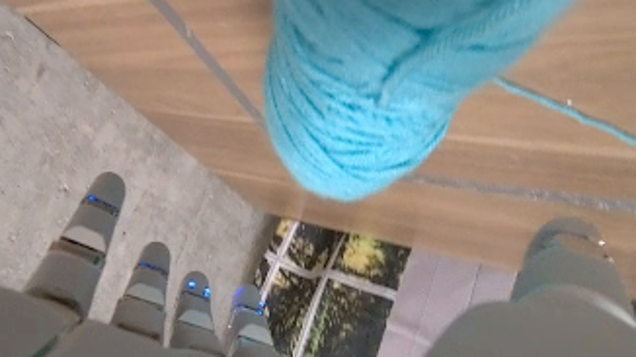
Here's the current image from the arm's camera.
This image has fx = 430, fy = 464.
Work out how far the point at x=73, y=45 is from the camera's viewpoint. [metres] about 0.490 metres
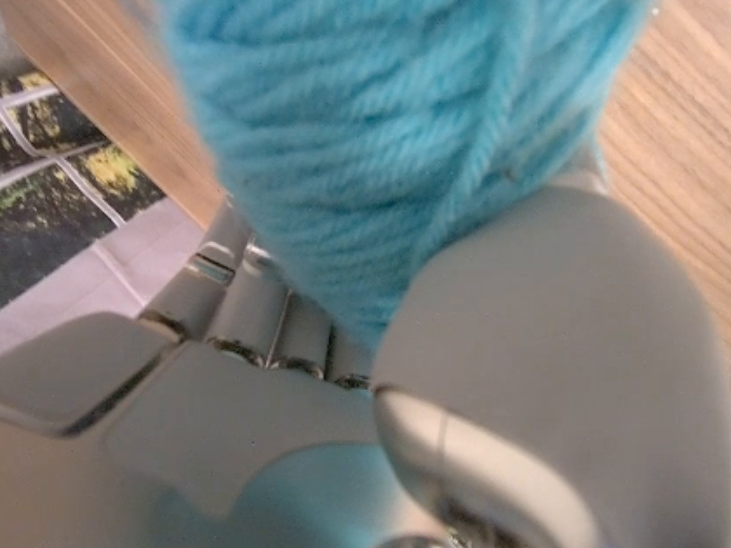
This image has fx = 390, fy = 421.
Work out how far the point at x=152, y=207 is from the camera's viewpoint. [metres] about 0.569 metres
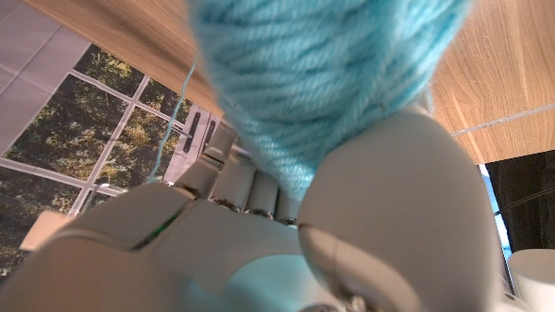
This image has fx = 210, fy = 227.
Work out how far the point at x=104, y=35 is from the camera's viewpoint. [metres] about 0.470 metres
